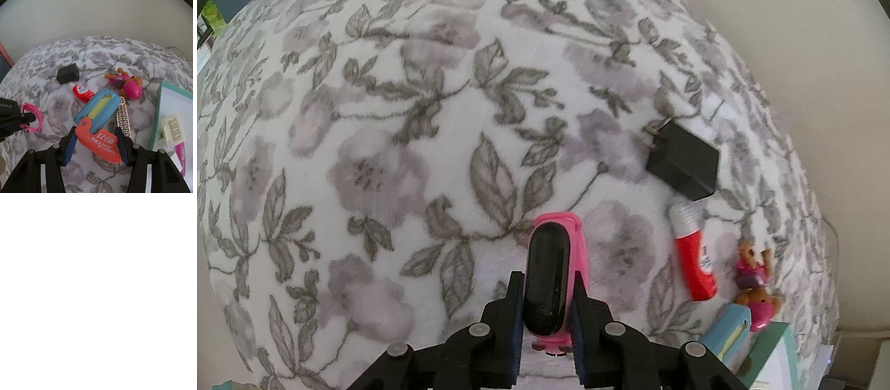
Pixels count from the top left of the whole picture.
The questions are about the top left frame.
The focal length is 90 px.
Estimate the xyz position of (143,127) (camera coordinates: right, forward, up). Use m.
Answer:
(0.084, 0.138, -0.053)

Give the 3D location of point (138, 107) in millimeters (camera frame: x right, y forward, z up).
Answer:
(81, 161, -19)

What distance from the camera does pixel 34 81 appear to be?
25.4cm

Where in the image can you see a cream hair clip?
(172, 130)

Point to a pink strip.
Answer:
(181,154)

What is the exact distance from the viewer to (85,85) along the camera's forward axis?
20.9 cm

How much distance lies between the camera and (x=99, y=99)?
0.121m

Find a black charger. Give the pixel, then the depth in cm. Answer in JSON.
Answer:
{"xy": [68, 73], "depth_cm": 20.0}

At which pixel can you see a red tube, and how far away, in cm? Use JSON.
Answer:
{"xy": [82, 93], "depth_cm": 17.3}

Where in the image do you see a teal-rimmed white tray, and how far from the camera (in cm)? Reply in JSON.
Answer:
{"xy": [159, 107], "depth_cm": 12.6}

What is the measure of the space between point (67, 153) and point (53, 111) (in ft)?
0.446

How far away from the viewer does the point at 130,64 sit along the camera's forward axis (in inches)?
8.98

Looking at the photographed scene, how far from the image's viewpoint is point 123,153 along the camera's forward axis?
7.3cm

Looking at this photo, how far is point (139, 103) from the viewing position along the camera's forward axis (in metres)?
0.165

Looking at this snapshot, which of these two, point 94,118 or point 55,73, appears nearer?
point 94,118

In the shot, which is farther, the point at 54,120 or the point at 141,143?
the point at 54,120

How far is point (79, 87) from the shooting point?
0.184 meters

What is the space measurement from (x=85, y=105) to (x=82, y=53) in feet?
0.789

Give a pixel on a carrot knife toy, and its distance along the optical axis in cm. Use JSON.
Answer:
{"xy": [98, 117], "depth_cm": 11.0}

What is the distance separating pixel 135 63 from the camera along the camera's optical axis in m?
0.222

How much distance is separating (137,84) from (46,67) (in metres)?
0.310

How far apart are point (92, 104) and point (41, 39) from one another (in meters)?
0.722

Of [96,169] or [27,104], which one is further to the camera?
[27,104]
